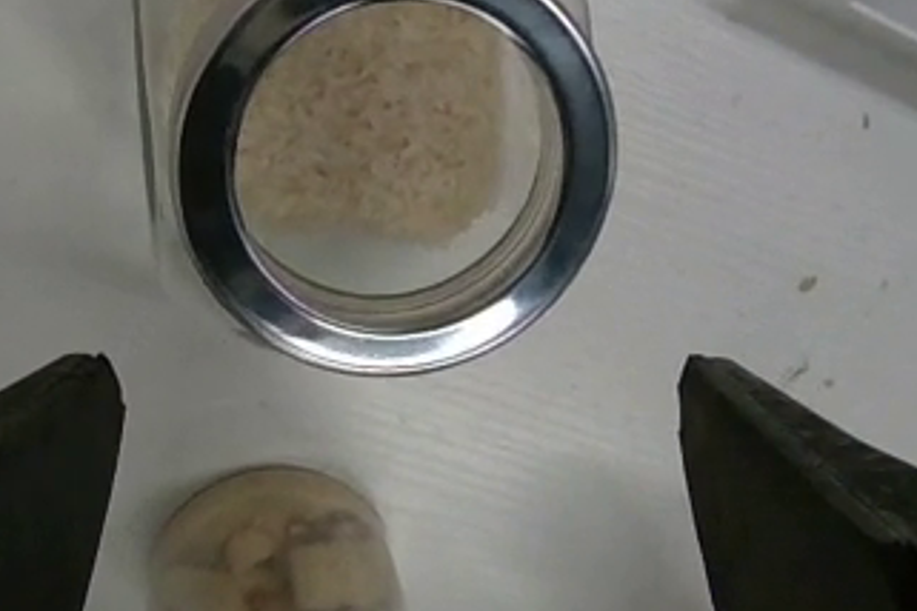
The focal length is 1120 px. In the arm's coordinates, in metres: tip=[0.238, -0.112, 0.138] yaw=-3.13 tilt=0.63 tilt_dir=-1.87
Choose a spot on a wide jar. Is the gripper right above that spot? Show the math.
Wide jar: at (378, 109)
Going straight down, the gripper lands at: (364, 312)
Gap right in the image ~ 0.016 m
Gap up in the image ~ 0.018 m
Image right, in the arm's axes = (cos(yaw), sin(yaw)) = (cos(-3.13), sin(-3.13)) = (-1.000, -0.012)
Image up, in the arm's axes = (-sin(yaw), cos(yaw)) = (0.012, -1.000)
Move = gap right * image right + gap up * image up = 0.016 * (-1.000, -0.012) + 0.018 * (0.012, -1.000) = (-0.016, -0.018) m
Target = tip + move = (0.238, -0.112) + (-0.016, -0.018) = (0.222, -0.130) m
Distance to move = sqrt((-0.016)**2 + (-0.018)**2) = 0.024 m
Lined up (within 0.02 m)? 0.024 >= 0.02, so no
